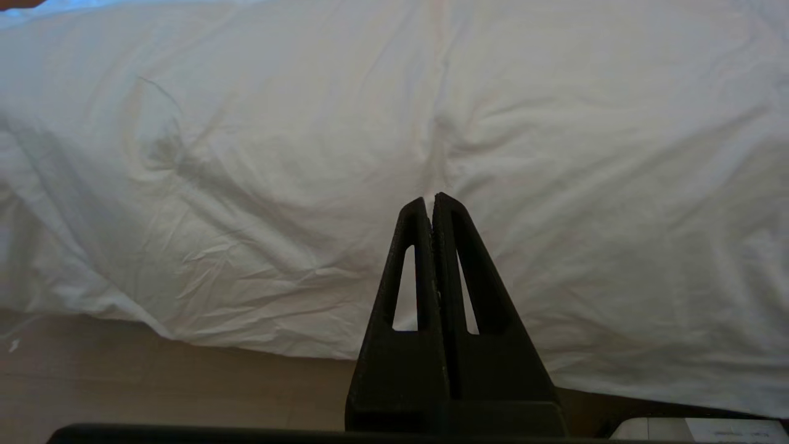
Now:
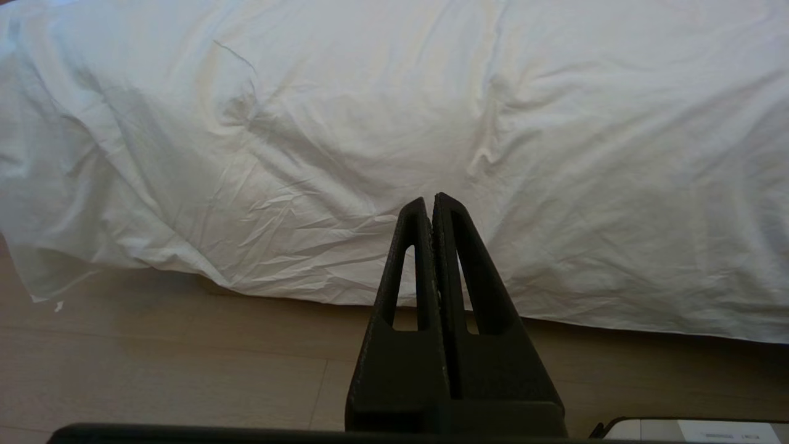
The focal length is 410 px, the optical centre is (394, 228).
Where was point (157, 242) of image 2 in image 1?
[93, 291]
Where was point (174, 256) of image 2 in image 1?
[112, 306]
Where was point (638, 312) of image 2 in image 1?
[615, 367]
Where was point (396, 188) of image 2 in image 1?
[335, 240]
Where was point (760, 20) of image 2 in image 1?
[737, 47]
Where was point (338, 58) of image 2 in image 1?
[272, 94]
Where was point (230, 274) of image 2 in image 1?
[171, 326]
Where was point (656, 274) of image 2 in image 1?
[631, 330]
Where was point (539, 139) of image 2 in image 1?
[492, 186]
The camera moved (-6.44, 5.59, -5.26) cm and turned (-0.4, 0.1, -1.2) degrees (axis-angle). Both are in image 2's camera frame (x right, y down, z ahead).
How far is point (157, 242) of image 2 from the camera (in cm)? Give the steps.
In image 1: (93, 291)
Lens distortion: small
With the camera's turn undone = (93, 291) rotated by (0.4, -0.1, 1.2) degrees = (91, 282)
Disparity in x = 91 - 157 = -66 px
Pixels from centre = 91 - 394 = -303 px
Depth = (focal length · move right - pixels from centre · move ahead) / disparity = (410 · (-6.44) - (-303) · (-5.26)) / (-66) = (-2640.4 - 1593.78) / (-66) = -4234.18 / (-66) = 64.2 cm
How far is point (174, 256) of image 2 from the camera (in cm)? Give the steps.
In image 1: (112, 306)
Lens distortion: small
With the camera's turn undone = (112, 306) rotated by (0.4, -0.1, 1.2) degrees = (110, 297)
Disparity in x = 110 - 174 = -64 px
Pixels from centre = 110 - 394 = -284 px
Depth = (focal length · move right - pixels from centre · move ahead) / disparity = (410 · (-6.44) - (-284) · (-5.26)) / (-64) = (-2640.4 - 1493.84) / (-64) = -4134.24 / (-64) = 64.6 cm
